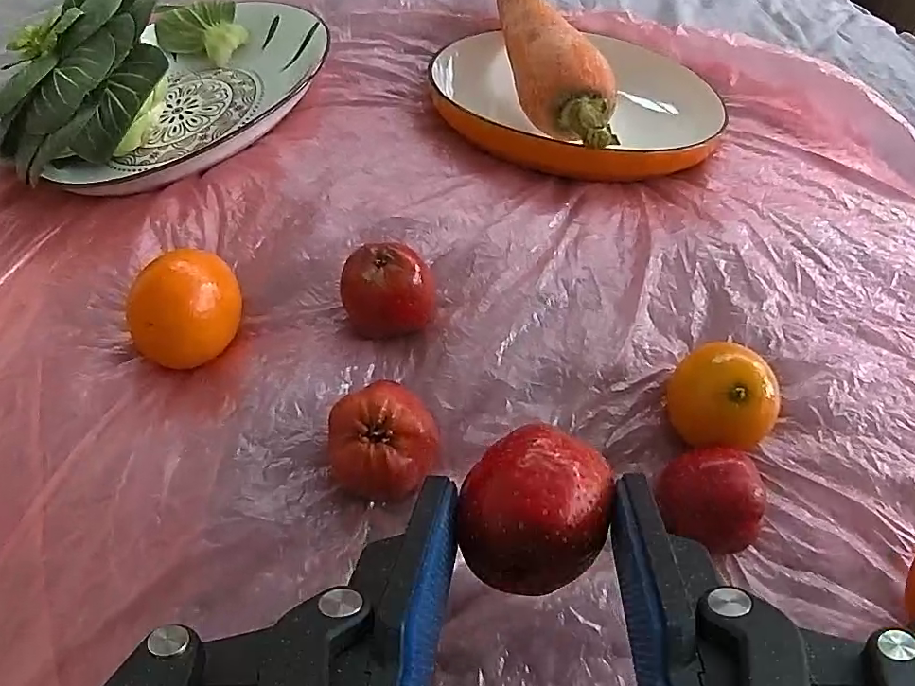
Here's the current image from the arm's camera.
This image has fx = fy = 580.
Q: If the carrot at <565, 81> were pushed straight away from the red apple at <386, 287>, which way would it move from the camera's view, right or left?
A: right
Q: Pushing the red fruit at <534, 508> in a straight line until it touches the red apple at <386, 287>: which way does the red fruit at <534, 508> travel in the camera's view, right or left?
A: left
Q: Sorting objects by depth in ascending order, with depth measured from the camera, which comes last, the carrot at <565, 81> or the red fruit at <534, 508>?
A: the carrot
